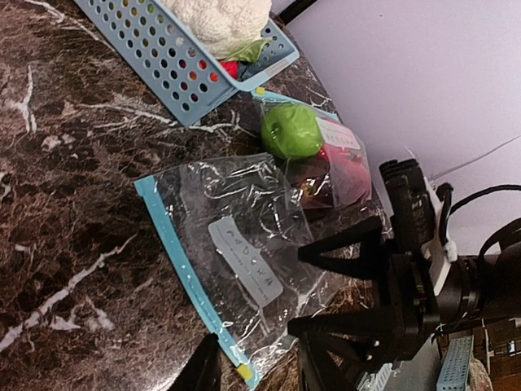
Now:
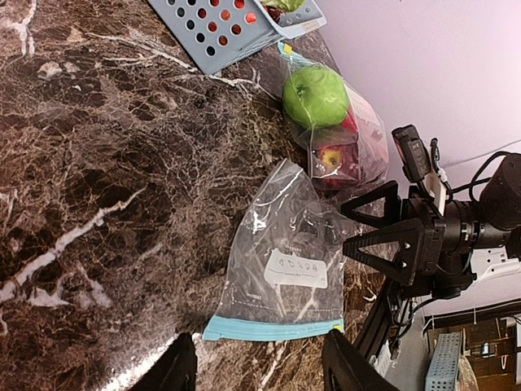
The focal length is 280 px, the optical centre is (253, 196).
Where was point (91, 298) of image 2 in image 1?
[98, 323]
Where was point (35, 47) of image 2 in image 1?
[36, 124]
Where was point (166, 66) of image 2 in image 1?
[148, 124]
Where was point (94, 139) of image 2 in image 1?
[92, 198]
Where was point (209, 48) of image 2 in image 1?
[184, 104]
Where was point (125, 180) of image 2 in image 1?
[120, 229]
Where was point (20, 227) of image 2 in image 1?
[41, 271]
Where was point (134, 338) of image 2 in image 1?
[133, 353]
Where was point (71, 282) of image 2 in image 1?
[81, 311]
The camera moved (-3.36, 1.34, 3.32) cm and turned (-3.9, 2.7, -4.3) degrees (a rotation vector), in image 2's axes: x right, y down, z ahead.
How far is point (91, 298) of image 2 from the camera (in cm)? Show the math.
Same point in image 1: (98, 323)
Lens distortion: too large to triangulate
Depth: about 12.0 cm
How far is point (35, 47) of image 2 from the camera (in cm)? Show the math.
Same point in image 1: (36, 124)
Lens distortion: too large to triangulate
Depth: about 11.9 cm
